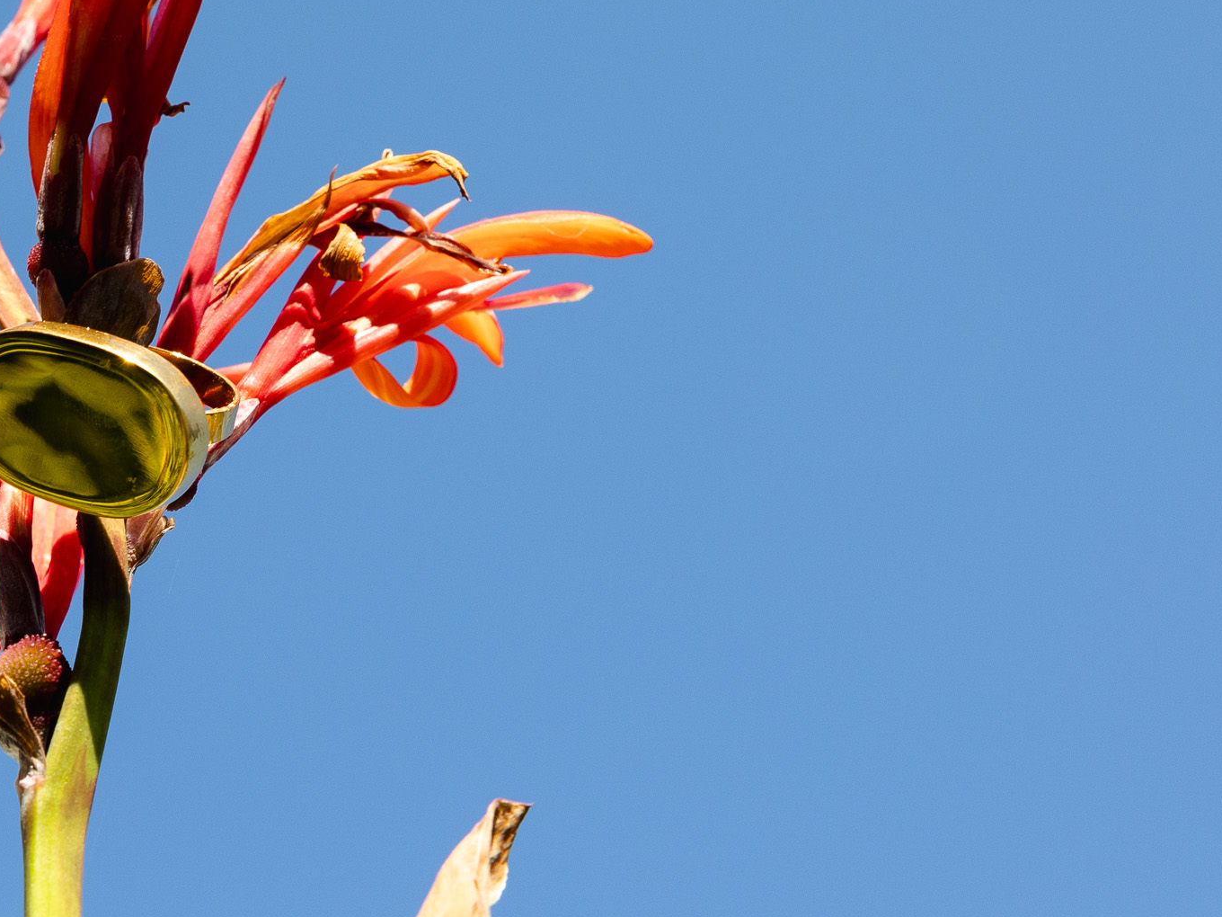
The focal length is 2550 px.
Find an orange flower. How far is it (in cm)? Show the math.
Position in the image: (375, 288)
Edges: (170, 309), (650, 244)
Apparent span = √((650 − 170)² + (309 − 244)²) = 484 px
Real span ≈ 4.5 cm
Distance = focal length × real span ÷ apparent span = 2550 × 4.5 ÷ 484 = 23.7 cm
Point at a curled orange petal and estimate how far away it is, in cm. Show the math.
Position in the image: (550, 234)
Edges: (450, 234), (650, 239)
Apparent span = √((650 − 450)² + (239 − 234)²) = 200 px
Real span ≈ 1.9 cm
Distance = focal length × real span ÷ apparent span = 2550 × 1.9 ÷ 200 = 24.2 cm
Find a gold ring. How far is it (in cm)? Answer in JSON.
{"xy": [92, 417], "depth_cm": 20.4}
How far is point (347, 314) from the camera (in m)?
0.236
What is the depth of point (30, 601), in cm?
21.9
